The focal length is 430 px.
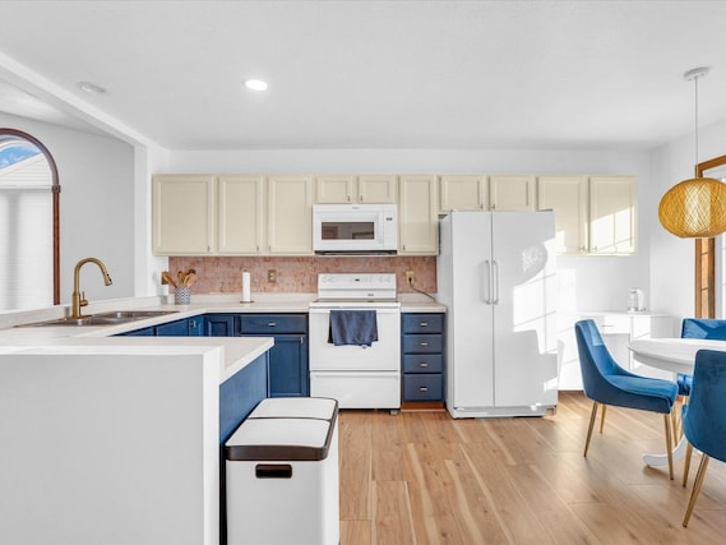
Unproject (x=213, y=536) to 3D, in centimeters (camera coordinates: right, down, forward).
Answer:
(-44, 79, 128)

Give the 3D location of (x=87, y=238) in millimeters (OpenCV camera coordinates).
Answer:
(-2639, -330, 4148)

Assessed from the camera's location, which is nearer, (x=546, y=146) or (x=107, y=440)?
(x=107, y=440)

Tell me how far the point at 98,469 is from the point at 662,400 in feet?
8.87

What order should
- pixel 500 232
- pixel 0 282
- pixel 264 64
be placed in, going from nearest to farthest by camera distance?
pixel 264 64 < pixel 500 232 < pixel 0 282

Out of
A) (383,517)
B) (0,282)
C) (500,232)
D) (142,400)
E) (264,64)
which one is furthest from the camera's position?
(0,282)

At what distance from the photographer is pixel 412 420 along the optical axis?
343 cm

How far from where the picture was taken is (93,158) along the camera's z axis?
4.16 m

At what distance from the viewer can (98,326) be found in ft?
8.43

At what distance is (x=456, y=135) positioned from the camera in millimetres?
3759

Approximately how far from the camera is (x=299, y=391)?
361cm

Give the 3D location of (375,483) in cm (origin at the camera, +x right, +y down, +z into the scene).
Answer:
(7, 119, 240)

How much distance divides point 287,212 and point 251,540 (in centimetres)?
299

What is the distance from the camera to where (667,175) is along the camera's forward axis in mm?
3973

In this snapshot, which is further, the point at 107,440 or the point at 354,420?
the point at 354,420

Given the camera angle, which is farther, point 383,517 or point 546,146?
point 546,146

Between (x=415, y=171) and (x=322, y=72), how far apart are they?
71.2 inches

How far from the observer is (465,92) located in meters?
2.85

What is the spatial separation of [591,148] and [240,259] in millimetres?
3621

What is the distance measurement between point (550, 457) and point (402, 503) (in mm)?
1119

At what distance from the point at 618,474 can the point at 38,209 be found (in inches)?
203

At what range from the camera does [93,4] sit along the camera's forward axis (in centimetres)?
196

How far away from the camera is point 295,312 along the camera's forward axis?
11.9ft
